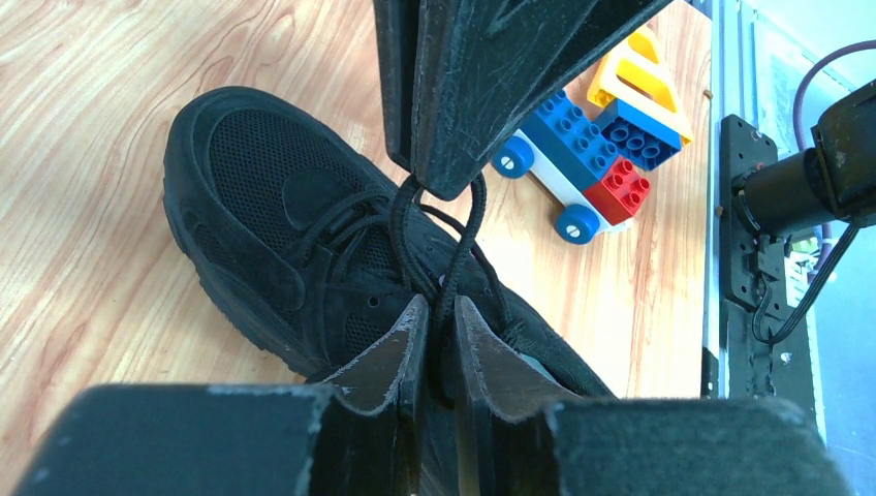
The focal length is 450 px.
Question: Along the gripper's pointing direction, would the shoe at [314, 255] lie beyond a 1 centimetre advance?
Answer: Yep

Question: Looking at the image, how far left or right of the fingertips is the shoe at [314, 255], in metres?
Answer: 0.05 metres left

